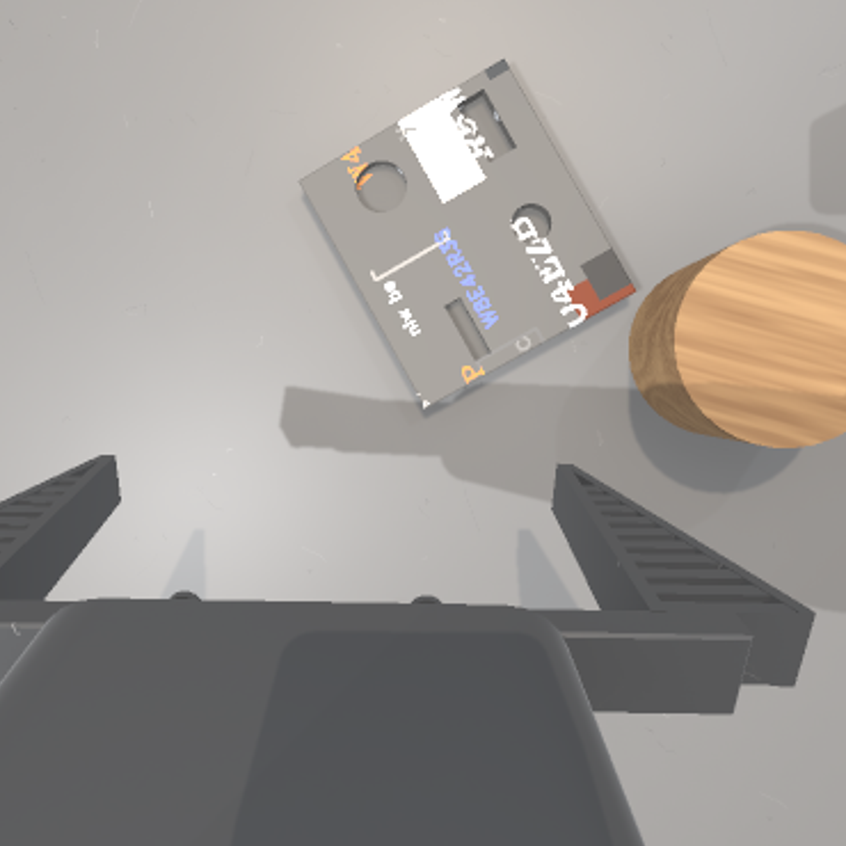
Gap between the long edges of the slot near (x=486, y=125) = 0.010 m
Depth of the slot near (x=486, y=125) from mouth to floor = 0.005 m
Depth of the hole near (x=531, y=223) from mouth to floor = 0.005 m
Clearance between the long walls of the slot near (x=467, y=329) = 0.006 m
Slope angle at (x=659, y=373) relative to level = 90°
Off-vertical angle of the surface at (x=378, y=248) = 90°
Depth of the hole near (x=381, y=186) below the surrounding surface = 0.004 m
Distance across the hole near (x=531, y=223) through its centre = 0.012 m
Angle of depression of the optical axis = 86°
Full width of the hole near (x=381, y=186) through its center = 0.016 m
